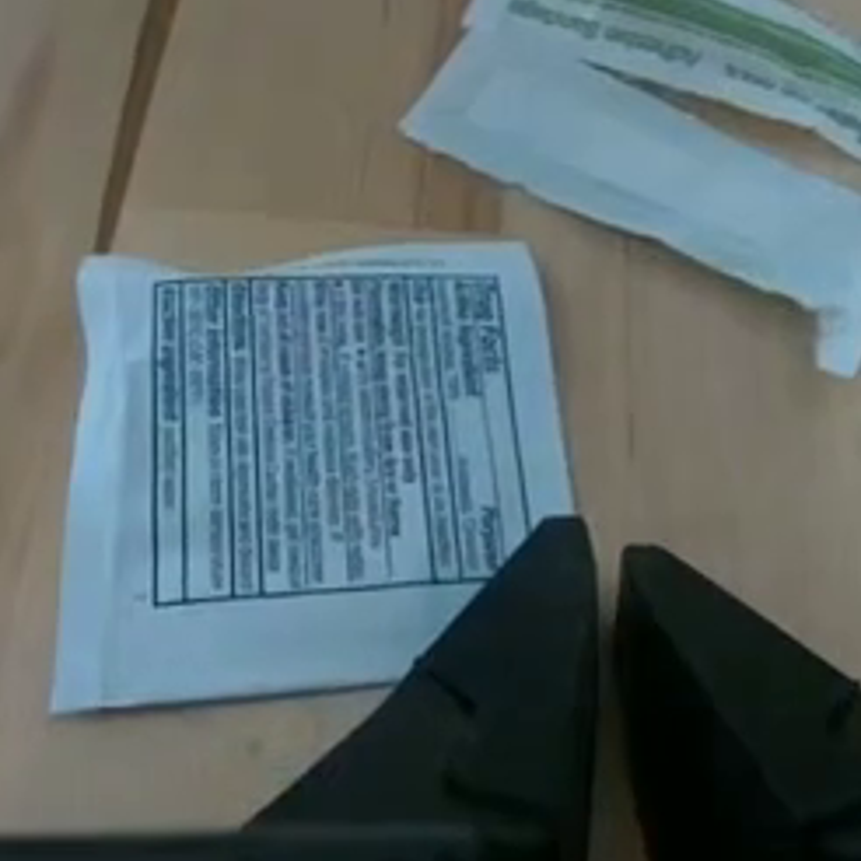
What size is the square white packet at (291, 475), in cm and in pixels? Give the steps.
Real size: about 4.2 cm
Opposite edges: (68, 485), (568, 463)
Apparent size = sqrt((568 - 68)^2 + (485 - 463)^2) = 500 px
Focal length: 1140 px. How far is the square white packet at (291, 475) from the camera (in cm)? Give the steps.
Depth = focal length * real size / apparent size = 1140 * 4.2 / 500 = 9.6 cm
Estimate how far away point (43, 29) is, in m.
0.11
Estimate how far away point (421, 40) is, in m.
0.12
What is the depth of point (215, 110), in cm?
11.1
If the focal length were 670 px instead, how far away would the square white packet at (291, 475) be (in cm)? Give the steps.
Depth = focal length * real size / apparent size = 670 * 4.2 / 500 = 5.6 cm
